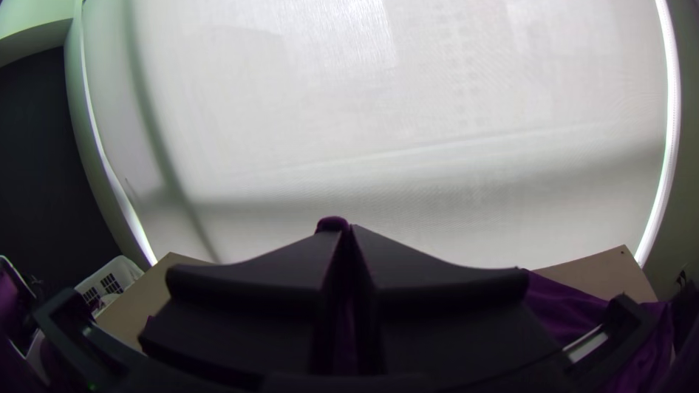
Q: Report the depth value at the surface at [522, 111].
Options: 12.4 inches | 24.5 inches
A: 12.4 inches
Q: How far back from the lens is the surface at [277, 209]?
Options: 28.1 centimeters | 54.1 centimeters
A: 54.1 centimeters
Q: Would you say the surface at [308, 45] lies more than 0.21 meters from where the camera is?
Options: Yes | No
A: Yes
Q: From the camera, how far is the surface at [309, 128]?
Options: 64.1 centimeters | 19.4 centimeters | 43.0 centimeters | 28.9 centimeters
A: 43.0 centimeters
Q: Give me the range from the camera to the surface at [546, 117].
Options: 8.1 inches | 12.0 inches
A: 12.0 inches
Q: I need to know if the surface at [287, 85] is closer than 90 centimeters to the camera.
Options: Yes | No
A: Yes
